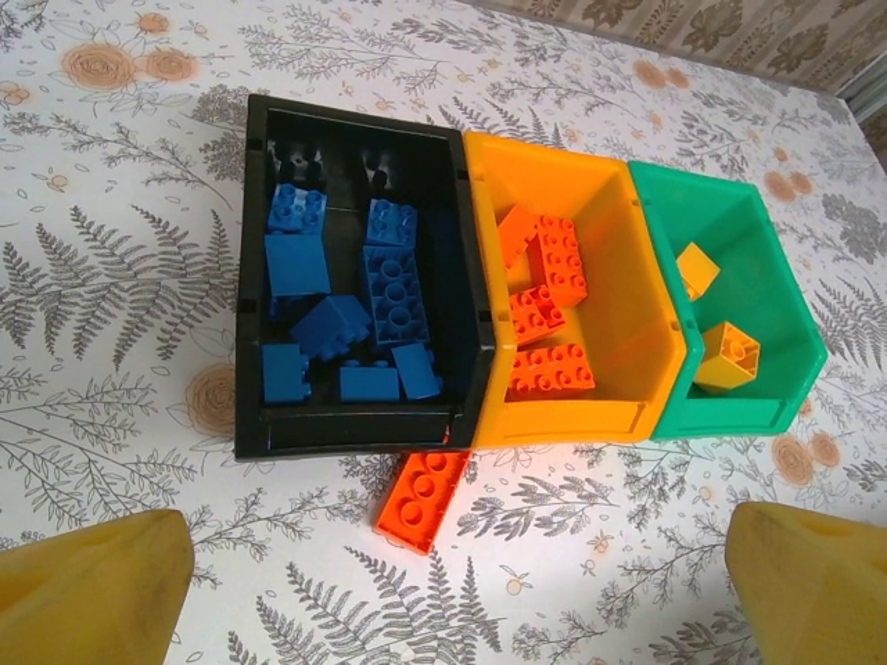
When the yellow brick at column 697, row 269 is pulled away from the blue brick at column 337, row 324, which side of the yellow brick at column 697, row 269 goes first, left or right?
right
To carry the blue brick at column 337, row 324 over to the yellow brick at column 697, row 269, should the arm head toward the right side of the frame?
yes
If both were identical tools, which would look larger to this wrist camera, the blue brick at column 337, row 324 or the yellow brick at column 697, row 269?
the blue brick
